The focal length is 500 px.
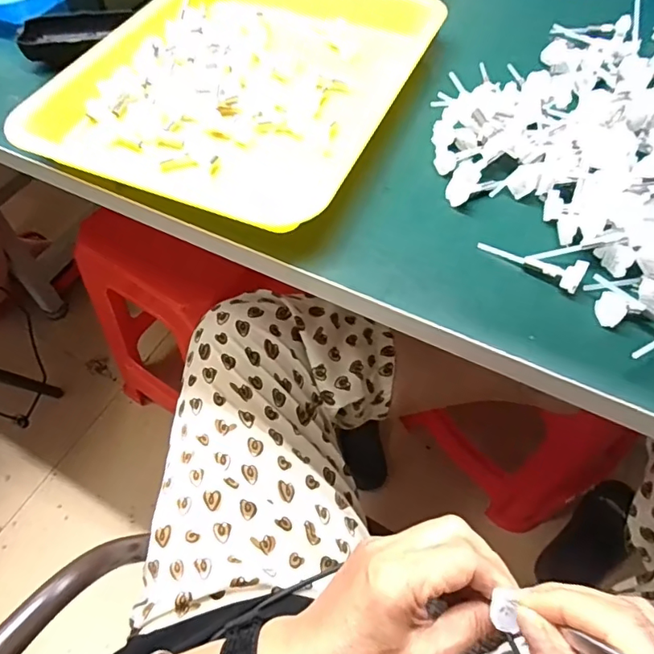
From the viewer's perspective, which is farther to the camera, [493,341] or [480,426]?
[480,426]

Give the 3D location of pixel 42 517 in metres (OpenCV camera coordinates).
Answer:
(-0.557, 0.373, 0.927)

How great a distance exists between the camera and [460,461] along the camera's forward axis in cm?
92.8

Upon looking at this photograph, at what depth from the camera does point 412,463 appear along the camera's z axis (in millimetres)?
994

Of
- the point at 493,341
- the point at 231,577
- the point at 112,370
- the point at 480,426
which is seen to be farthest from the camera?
the point at 112,370

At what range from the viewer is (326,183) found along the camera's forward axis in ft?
1.192

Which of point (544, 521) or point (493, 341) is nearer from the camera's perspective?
point (493, 341)

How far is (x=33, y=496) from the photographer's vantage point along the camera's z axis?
0.949 meters

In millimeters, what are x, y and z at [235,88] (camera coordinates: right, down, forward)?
(-78, -201, 425)

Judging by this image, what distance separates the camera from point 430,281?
328 millimetres

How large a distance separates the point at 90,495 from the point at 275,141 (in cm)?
85.3

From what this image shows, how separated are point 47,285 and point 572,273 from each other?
1184 millimetres

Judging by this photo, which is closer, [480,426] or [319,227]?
[319,227]

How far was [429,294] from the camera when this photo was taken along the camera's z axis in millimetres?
323

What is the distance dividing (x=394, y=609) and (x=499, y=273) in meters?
0.211

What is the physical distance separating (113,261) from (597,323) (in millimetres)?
621

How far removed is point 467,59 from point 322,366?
0.313 meters

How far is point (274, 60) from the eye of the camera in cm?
45.9

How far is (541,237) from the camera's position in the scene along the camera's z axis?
0.348 m

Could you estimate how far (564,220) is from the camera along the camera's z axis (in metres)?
0.347

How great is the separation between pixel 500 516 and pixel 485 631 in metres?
0.729

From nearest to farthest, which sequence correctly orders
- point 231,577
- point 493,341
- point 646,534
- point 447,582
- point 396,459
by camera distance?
1. point 447,582
2. point 493,341
3. point 231,577
4. point 646,534
5. point 396,459

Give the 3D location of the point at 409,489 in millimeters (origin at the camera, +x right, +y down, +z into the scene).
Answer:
(159, 320, 982)
